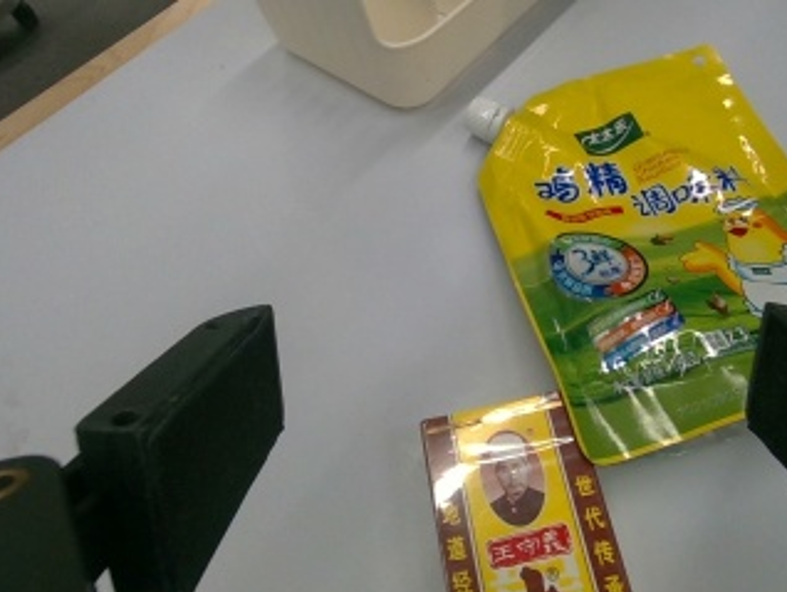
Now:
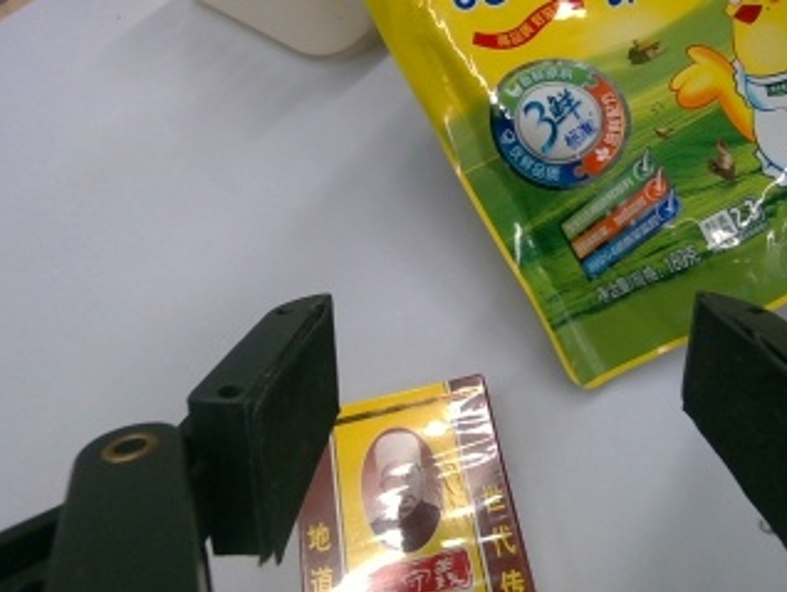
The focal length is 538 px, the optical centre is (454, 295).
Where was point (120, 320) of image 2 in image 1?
hidden
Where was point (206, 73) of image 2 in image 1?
[304, 120]
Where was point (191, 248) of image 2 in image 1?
[308, 277]
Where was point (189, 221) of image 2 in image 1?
[303, 253]
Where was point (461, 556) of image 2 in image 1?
[562, 529]
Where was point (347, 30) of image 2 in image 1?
[431, 88]
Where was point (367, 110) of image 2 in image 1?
[449, 158]
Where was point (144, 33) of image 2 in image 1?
[245, 82]
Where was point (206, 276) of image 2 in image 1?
[323, 301]
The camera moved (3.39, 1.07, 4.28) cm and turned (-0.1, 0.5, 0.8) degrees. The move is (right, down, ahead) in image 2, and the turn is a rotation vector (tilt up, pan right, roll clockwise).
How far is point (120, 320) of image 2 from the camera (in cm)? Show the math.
In image 1: hidden, so can't triangulate
Depth by eye ≈ 20.7 cm
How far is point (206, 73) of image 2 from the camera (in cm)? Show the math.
In image 1: (304, 120)
Lens distortion: small
With the camera's turn undone = (304, 120) rotated by (0.1, -0.5, -0.8) degrees = (296, 121)
Shift in x = 296 - 206 = 90 px
Pixels from centre = 296 - 454 = -158 px
Depth = (focal length × move right - pixels from centre × move ahead) / shift = (538 × 3.39 - (-158) × 4.28) / 90 = (1823.82 - (-676.24)) / 90 = 2500.06 / 90 = 27.8 cm
